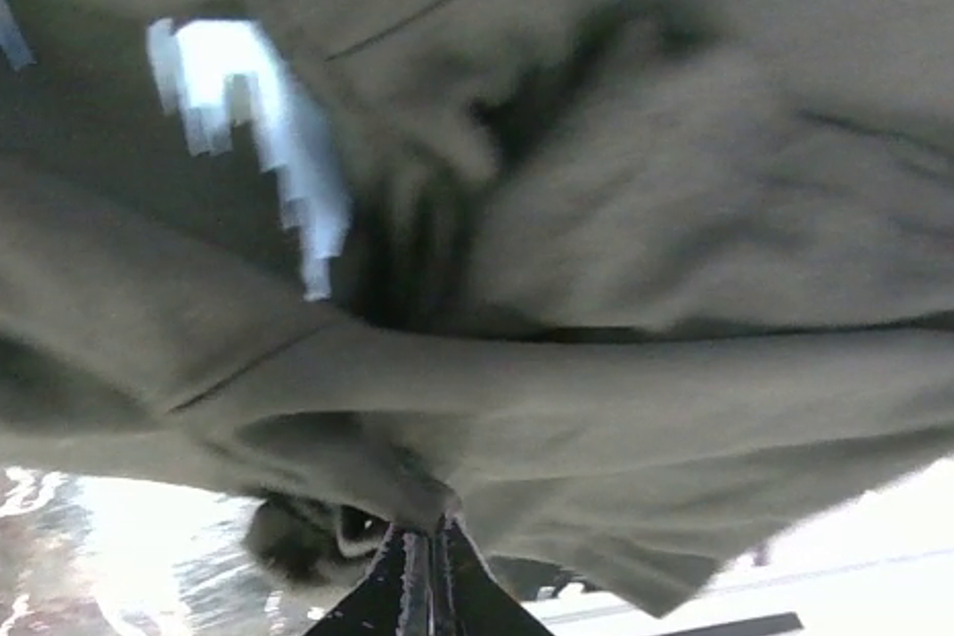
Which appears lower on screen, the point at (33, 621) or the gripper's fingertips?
the point at (33, 621)
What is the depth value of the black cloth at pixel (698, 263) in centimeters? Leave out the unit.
12.4
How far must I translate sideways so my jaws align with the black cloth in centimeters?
right by 4.2
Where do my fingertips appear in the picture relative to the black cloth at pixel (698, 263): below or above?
below
